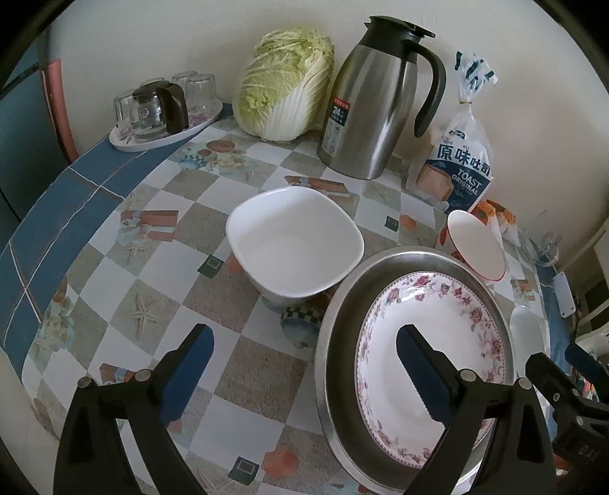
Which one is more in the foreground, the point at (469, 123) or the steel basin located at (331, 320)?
the steel basin located at (331, 320)
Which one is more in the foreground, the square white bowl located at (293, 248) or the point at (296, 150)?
the square white bowl located at (293, 248)
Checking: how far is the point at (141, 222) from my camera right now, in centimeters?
24 cm
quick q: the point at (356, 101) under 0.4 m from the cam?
yes
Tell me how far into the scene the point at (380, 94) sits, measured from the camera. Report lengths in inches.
10 in
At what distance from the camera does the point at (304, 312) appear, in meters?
0.22 m
